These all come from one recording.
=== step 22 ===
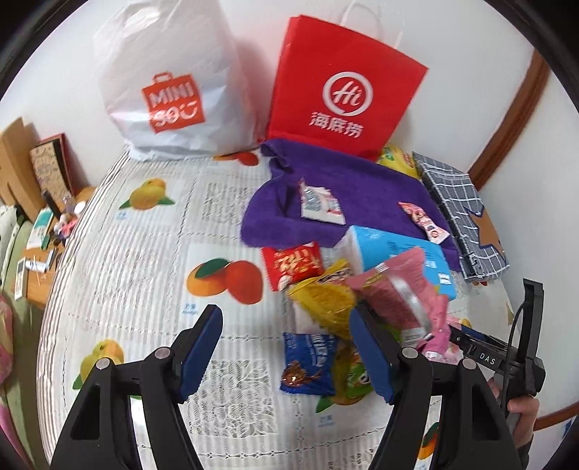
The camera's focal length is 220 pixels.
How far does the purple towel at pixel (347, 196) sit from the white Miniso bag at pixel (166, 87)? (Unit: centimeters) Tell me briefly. About 33.8 centimeters.
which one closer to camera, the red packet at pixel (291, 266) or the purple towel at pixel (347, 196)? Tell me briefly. The red packet is in front.
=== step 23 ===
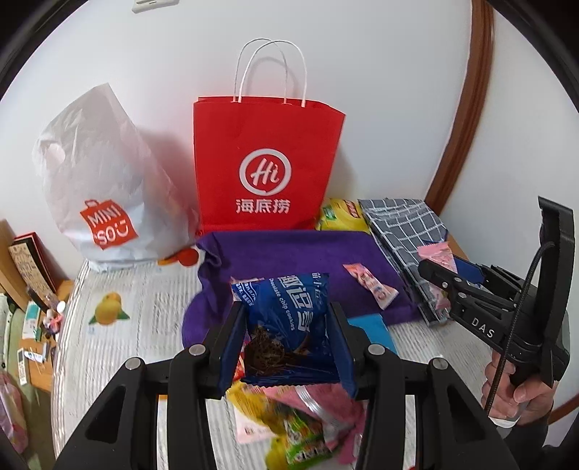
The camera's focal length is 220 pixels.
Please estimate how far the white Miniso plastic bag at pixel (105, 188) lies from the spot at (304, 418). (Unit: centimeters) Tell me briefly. About 37.4 centimeters, straight-line.
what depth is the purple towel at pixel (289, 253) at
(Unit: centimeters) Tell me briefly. 42.8 centimeters from the camera.
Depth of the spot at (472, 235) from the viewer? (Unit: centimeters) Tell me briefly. The camera is 50.0 centimeters from the spot at (472, 235).
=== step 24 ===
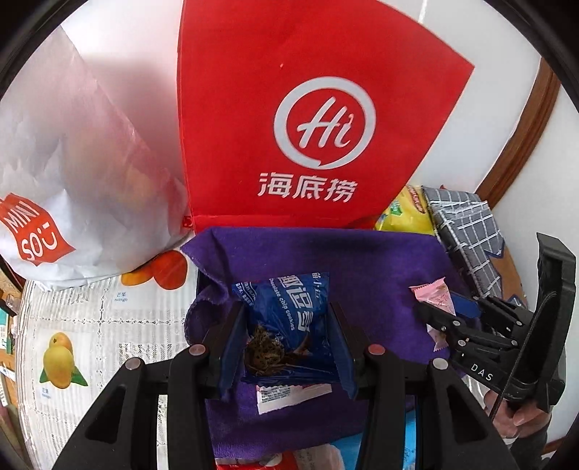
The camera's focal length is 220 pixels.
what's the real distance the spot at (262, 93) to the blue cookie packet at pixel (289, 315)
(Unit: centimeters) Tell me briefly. Best guess: 14.0 centimeters.
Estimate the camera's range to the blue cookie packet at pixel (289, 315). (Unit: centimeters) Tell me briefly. Looks like 10.2 centimeters.
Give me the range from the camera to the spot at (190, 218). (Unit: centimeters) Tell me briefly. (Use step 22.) Roughly 26.5 centimeters.
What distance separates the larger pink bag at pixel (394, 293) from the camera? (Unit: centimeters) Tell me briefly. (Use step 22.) Close to 16.5 centimeters.
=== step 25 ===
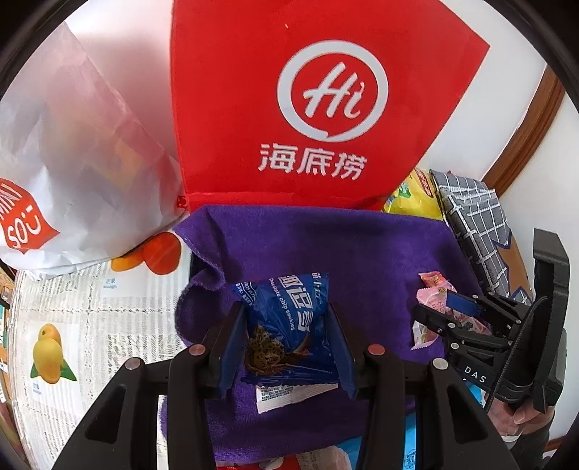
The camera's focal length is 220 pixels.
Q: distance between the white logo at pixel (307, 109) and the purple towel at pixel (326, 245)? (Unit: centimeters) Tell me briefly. 14.2 centimeters or so.
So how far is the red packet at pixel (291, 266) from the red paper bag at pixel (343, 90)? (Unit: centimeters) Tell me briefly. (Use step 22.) Straight line: 29.6 centimeters.
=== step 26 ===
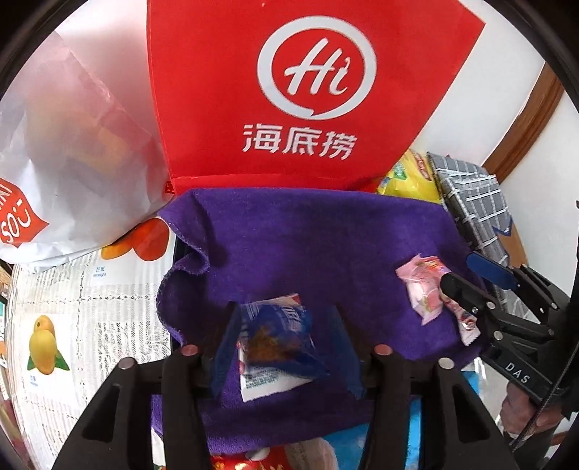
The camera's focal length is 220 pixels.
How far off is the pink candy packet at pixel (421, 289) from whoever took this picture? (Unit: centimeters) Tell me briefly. 19.6 centimeters.
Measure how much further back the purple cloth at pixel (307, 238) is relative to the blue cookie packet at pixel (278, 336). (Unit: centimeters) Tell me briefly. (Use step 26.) It's 7.2 centimeters farther away.
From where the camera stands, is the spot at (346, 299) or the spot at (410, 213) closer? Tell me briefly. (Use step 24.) Pretty sure it's the spot at (346, 299).
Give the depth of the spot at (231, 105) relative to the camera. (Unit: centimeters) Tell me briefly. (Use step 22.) Maybe 27.2 centimeters.
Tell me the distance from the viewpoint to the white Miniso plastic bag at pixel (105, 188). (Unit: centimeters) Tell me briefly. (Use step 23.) 22.2 centimeters from the camera.
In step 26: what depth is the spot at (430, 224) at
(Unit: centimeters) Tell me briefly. I'd say 25.3 centimeters.
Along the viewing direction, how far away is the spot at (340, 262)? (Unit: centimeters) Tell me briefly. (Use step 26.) I'd say 21.5 centimeters.
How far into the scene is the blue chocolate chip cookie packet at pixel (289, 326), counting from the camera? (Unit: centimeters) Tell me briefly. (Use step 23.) Looks like 10.0 centimeters.
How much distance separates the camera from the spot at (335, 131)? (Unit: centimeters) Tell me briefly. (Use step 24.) Maybe 15.6 centimeters.
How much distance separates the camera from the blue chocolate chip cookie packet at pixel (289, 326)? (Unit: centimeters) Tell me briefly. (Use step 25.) Roughly 10.0 centimeters from the viewpoint.
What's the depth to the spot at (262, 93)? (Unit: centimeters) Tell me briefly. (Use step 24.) I'd say 12.2 centimeters.
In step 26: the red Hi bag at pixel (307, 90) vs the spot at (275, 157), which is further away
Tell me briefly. The spot at (275, 157), I'd say.
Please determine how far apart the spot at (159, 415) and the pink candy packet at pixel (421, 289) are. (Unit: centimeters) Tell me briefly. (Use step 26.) Estimated: 25.2 centimeters.
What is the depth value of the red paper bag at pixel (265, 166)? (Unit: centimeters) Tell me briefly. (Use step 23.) 33.5 centimeters, roughly.
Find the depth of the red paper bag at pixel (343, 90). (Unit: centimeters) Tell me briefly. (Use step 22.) Approximately 28.5 centimeters.
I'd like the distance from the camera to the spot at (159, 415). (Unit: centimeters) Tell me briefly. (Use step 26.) Estimated at 9.8 centimeters.
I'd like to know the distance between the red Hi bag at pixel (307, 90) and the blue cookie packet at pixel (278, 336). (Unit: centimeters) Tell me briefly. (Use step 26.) Approximately 17.5 centimeters.
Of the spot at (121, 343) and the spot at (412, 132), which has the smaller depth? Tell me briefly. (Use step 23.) Closer: the spot at (121, 343)
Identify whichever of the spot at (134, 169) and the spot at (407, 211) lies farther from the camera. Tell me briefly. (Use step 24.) The farther one is the spot at (407, 211).
